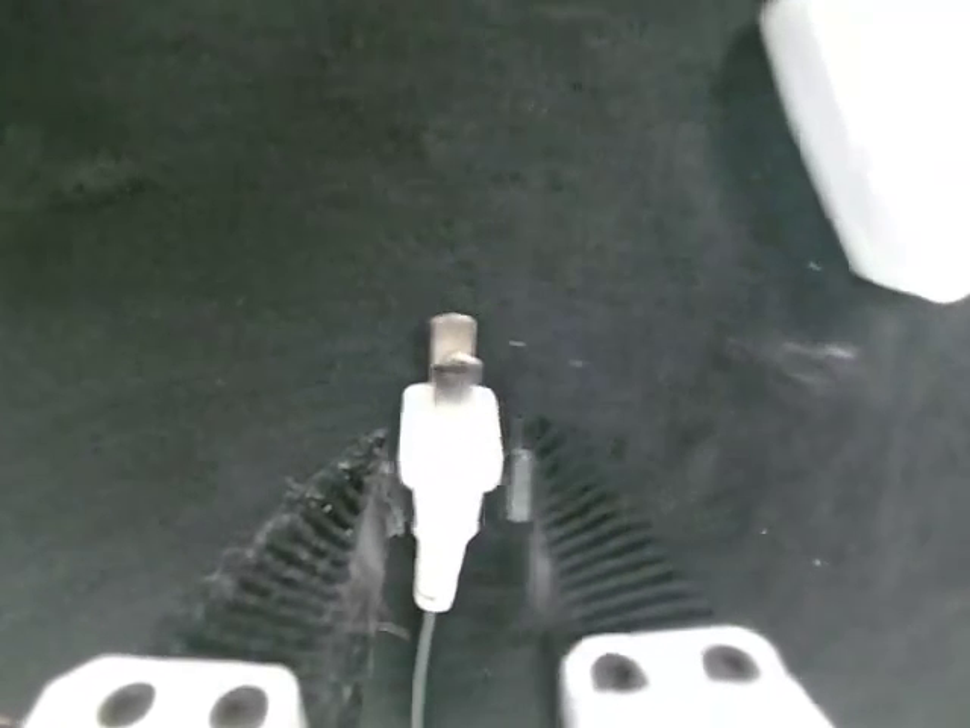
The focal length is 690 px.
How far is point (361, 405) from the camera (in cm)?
11.3
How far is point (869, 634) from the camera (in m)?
0.14
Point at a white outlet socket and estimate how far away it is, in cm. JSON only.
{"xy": [879, 137], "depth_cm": 9.3}
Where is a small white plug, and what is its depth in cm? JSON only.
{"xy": [450, 440], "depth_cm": 10.9}
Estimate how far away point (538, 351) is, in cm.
11.5
